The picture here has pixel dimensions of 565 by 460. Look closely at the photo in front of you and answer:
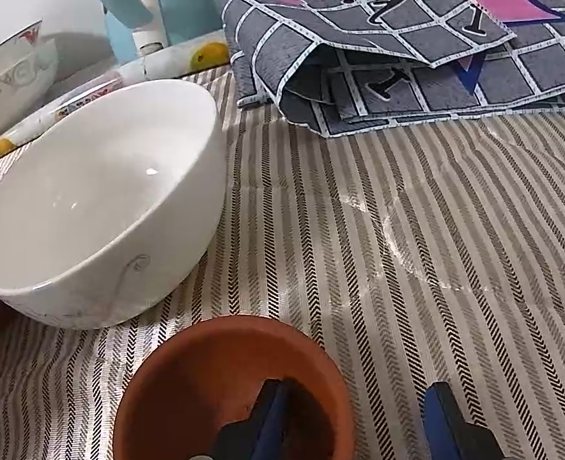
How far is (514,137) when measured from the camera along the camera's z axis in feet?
0.638

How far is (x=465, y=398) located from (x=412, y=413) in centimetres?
1.9

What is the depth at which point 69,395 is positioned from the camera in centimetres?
14.3

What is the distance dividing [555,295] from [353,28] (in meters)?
0.197

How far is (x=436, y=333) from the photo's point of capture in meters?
0.128

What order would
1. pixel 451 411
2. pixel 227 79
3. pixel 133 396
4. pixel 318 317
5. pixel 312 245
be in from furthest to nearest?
pixel 227 79
pixel 312 245
pixel 318 317
pixel 133 396
pixel 451 411

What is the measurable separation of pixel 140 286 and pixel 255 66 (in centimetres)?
14.1

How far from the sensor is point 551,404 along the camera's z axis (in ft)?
0.324

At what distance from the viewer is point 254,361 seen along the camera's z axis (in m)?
0.117

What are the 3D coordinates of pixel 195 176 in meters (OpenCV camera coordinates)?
(-0.029, -0.018, 0.127)

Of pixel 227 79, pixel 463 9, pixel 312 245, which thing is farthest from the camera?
pixel 227 79

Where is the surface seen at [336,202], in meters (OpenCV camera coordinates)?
(0.025, -0.013, 0.182)

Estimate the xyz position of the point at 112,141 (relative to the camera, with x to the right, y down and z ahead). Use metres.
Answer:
(-0.090, -0.048, 0.190)

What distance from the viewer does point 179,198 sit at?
12.2cm

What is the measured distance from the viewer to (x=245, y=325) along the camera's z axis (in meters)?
0.116

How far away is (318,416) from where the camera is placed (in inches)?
3.91

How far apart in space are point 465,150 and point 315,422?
161 mm

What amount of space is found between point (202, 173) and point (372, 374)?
8.9 cm

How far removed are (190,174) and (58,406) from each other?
11.7cm

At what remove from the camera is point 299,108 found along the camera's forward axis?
211mm

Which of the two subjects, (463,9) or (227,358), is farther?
(463,9)

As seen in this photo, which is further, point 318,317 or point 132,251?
point 318,317

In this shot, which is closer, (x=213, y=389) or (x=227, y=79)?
(x=213, y=389)
